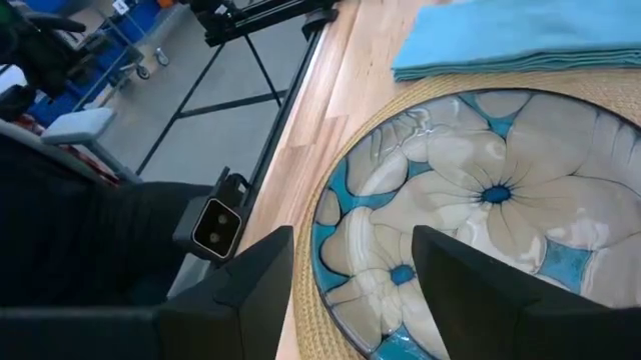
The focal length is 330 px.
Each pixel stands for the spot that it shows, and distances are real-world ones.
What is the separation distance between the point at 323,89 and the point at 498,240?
27.3 cm

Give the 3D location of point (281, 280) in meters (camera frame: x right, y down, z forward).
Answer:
(-0.010, 0.026, 0.086)

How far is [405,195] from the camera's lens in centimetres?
24.6

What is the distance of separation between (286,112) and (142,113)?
9.269 ft

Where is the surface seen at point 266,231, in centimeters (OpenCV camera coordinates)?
(-5.1, 4.6, 30.6)

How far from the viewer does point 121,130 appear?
2754 millimetres

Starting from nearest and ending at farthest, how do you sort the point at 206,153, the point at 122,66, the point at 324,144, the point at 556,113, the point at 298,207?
the point at 556,113 → the point at 298,207 → the point at 324,144 → the point at 206,153 → the point at 122,66

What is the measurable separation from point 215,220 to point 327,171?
0.11 meters

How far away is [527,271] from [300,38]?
1.634ft

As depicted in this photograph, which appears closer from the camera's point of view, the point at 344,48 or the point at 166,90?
the point at 344,48

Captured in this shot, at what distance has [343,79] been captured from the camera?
0.39m

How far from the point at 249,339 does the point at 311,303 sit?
0.599ft

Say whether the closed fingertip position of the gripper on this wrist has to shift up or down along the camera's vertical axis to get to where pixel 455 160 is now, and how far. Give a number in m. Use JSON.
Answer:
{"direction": "up", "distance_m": 0.035}

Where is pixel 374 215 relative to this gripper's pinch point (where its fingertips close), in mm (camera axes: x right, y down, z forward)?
(29, 7, 137)

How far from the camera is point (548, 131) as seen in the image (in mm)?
219

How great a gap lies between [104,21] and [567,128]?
390.3cm

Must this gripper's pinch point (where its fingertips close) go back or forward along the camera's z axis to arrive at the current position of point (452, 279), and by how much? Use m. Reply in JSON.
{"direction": "back", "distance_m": 0.029}

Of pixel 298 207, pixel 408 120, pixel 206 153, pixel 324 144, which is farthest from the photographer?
pixel 206 153

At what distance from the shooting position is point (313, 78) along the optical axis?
0.42 meters

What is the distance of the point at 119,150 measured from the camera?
2.52 m

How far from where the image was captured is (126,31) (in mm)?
3120

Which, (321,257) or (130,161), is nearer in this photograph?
(321,257)

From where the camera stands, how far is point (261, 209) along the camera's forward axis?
0.33 m

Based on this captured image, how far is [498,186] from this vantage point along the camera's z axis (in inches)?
8.61

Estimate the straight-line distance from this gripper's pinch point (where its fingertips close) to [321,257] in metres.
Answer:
0.13

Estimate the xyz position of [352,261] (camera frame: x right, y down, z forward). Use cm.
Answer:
(2.1, 5.5, 22.7)

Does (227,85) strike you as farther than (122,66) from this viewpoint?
No
